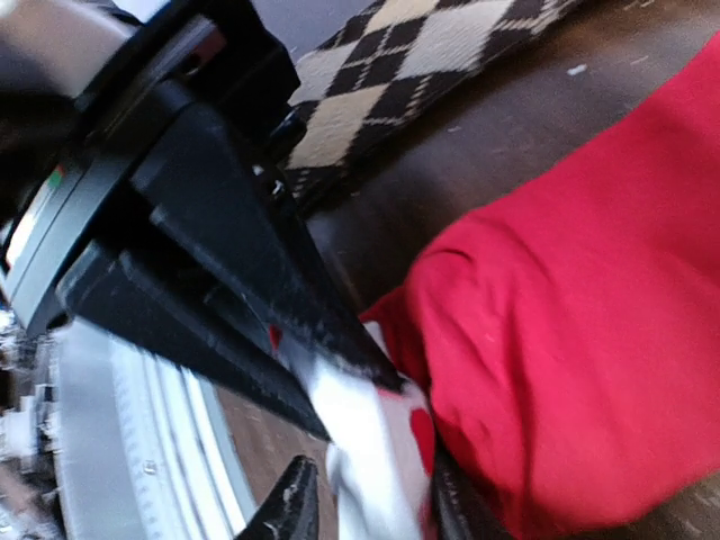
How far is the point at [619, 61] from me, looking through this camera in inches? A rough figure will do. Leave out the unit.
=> 3
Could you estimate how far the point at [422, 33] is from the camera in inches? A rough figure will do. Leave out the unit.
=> 5
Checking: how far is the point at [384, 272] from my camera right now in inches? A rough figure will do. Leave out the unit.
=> 5
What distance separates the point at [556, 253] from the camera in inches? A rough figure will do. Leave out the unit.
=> 3
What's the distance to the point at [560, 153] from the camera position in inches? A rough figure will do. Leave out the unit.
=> 4
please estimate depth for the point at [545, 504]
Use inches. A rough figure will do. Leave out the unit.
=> 3
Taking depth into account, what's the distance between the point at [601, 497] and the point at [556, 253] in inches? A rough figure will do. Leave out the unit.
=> 2
